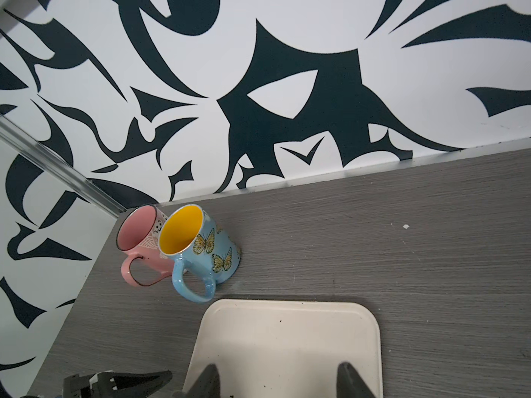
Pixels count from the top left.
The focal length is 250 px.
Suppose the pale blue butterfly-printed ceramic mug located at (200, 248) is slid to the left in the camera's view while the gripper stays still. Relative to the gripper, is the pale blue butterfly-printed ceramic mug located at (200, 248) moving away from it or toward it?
Away from it
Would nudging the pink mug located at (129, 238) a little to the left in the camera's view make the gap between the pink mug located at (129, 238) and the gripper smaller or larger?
Larger
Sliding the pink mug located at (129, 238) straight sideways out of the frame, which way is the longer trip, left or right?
Right
